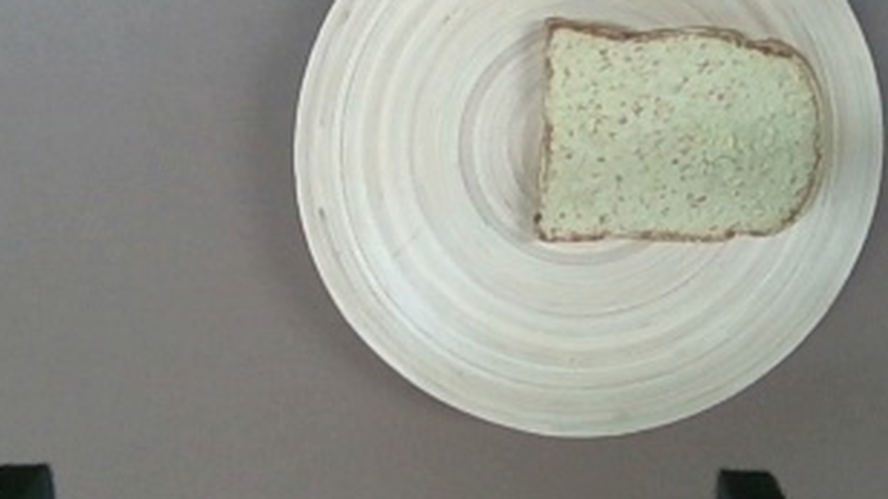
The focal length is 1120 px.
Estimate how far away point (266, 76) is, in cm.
60.7
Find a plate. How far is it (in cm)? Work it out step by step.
Pixel: (598, 338)
Endpoints: (295, 144), (880, 144)
Size in the image = 880 - 295 = 585 px
Actual size ≈ 30.0 cm
Depth = focal length × actual size / size in the image = 1120 × 30.0 / 585 = 57.4 cm
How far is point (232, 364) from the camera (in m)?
0.628
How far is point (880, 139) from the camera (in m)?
0.617
